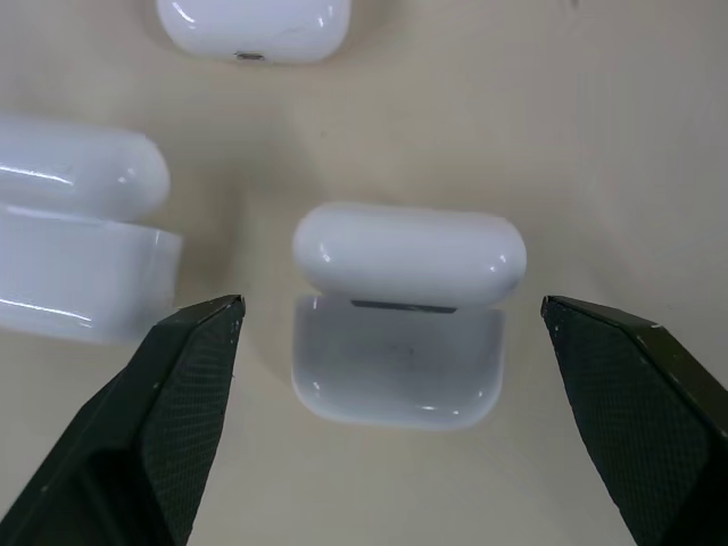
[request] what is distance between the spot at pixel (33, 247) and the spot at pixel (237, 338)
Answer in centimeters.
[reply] 5.1 centimeters
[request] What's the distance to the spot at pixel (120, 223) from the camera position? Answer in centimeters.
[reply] I'd say 9.7 centimeters.
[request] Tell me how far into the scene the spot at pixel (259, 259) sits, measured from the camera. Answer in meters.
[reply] I'd say 0.122 meters.
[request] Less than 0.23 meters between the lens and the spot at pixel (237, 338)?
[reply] Yes.
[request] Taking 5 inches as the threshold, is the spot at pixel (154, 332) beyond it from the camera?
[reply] No.
